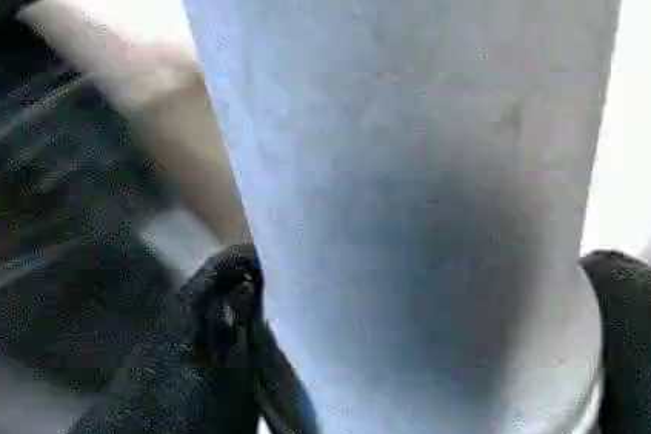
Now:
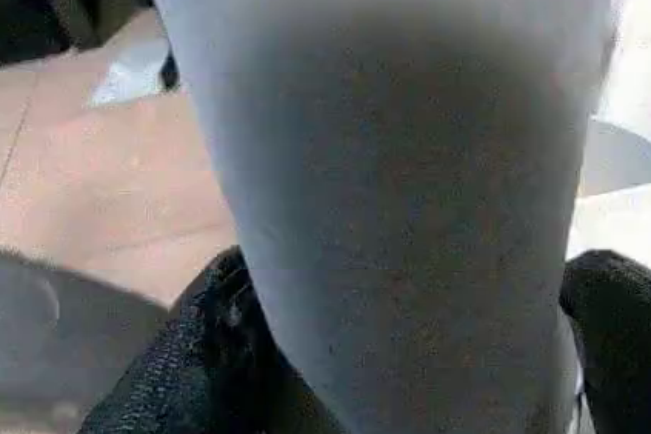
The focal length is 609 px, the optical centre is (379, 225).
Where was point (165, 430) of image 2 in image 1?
on the gripper
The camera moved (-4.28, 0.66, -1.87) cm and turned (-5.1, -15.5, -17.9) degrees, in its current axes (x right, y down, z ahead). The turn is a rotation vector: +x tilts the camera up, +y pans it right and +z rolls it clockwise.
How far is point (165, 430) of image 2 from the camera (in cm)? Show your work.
Match in image 1: it moves with the camera, so can't triangulate
Depth by eye ≈ 6.7 cm
